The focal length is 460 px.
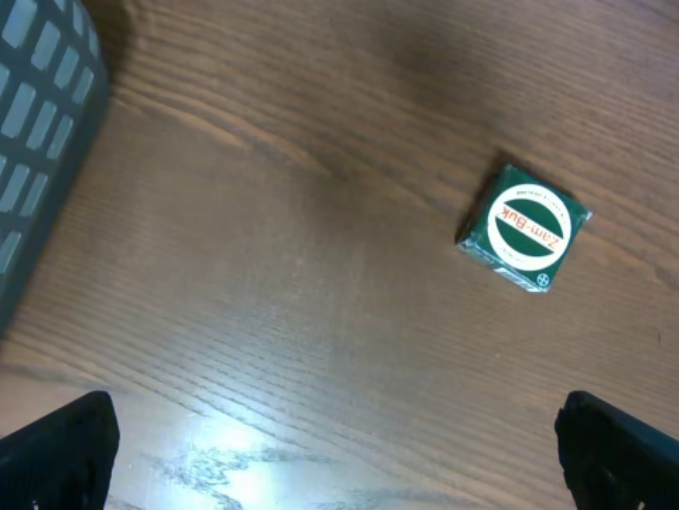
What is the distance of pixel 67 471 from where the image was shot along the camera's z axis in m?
0.079

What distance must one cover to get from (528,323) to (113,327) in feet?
0.926

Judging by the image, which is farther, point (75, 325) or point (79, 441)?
point (75, 325)

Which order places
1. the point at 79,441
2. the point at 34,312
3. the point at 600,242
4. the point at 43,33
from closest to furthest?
the point at 79,441, the point at 43,33, the point at 34,312, the point at 600,242

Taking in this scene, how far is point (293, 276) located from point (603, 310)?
0.219m

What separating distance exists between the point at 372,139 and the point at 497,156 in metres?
0.090

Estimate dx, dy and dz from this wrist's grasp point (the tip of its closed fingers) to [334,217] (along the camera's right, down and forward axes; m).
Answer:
(-0.001, -0.060, 0.222)

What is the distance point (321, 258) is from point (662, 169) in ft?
0.843

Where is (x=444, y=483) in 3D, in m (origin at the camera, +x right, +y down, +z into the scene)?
(0.071, 0.154, 0.308)

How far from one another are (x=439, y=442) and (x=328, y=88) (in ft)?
0.840

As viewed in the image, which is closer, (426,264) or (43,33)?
(43,33)

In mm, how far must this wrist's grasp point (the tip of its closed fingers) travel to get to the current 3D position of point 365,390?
223

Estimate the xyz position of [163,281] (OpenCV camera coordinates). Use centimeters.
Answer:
(-11.9, 1.8, 30.7)

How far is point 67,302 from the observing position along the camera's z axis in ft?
0.991

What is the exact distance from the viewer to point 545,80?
335 mm

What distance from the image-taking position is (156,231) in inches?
12.18

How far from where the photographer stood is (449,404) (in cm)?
31.3

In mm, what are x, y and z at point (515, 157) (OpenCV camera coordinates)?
(126, -69, 329)

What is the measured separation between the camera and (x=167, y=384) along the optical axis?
30.2 cm

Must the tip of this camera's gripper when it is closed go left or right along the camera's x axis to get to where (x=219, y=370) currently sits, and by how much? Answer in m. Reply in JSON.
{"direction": "left", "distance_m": 0.078}

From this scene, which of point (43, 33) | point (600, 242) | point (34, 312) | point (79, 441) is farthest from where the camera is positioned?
point (600, 242)

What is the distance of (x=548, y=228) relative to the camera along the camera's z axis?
0.299 m

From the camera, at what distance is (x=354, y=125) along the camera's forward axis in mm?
323

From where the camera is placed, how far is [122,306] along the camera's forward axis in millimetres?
304

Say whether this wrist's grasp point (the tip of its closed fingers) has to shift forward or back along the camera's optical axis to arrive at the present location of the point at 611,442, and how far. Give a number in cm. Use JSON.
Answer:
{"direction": "back", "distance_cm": 1.8}

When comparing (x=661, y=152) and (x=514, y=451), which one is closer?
(x=514, y=451)

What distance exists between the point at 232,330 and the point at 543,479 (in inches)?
9.24
